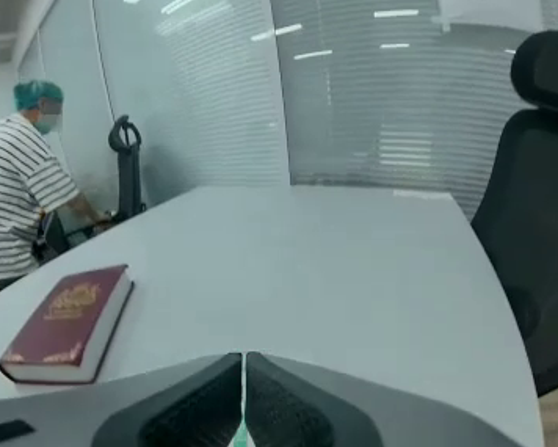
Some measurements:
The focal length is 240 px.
**Find the depth of the point at (436, 337).
Options: 580mm | 375mm | 242mm | 899mm**
242mm

**nearer the camera? the point at (210, 342) or the point at (450, 94)
Options: the point at (450, 94) | the point at (210, 342)**
the point at (210, 342)

**Find the depth of the point at (195, 350).
Options: 589mm | 248mm | 161mm | 382mm**
248mm

**Which one is closer to the lens, the point at (322, 35) or the point at (121, 247), in this image?
Options: the point at (322, 35) | the point at (121, 247)**
the point at (121, 247)

**Tell me the distance from the camera to the point at (192, 276).
Options: 153mm | 393mm | 245mm | 631mm**
393mm

**Taking depth into account, what's the distance between the point at (195, 350) and the point at (192, 276)?
Options: 74mm | 166mm | 110mm | 49mm**
166mm

